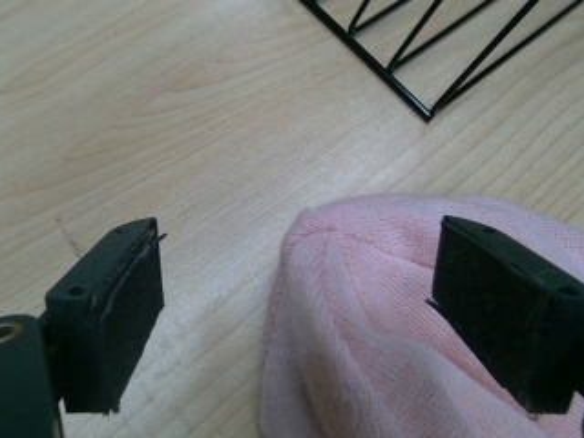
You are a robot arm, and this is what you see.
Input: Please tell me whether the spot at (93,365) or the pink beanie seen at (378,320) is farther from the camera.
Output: pink beanie seen at (378,320)
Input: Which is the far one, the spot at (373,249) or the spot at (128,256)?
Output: spot at (373,249)
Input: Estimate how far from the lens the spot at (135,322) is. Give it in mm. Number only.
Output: 81
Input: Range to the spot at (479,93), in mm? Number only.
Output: 220
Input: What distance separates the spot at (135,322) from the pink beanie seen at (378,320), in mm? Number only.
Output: 112
